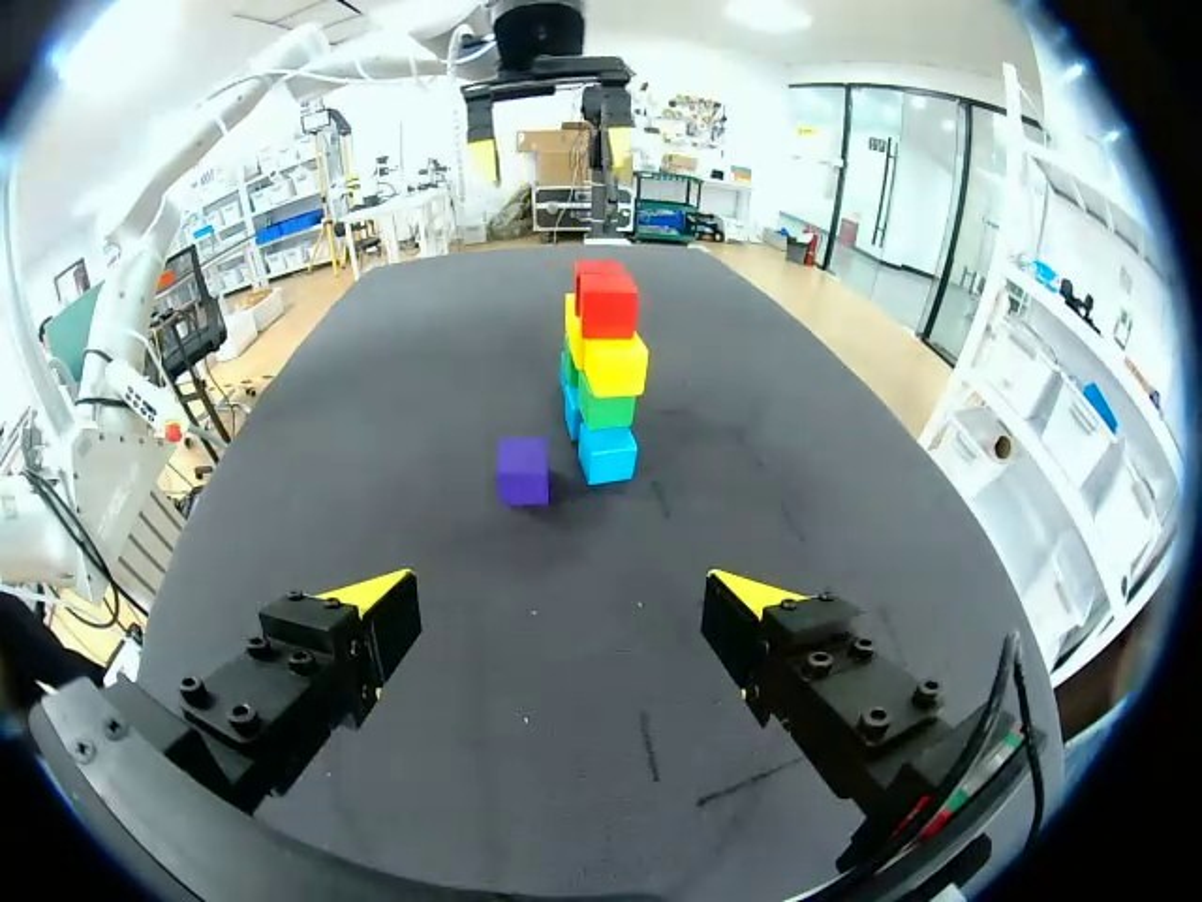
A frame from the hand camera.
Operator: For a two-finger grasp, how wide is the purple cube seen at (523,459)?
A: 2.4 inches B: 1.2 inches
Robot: B
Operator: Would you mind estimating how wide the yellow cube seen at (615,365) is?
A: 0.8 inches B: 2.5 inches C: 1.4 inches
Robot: C
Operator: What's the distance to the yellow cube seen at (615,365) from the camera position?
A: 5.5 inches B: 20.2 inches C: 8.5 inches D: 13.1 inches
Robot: C
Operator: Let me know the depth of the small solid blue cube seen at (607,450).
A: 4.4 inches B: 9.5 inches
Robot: B
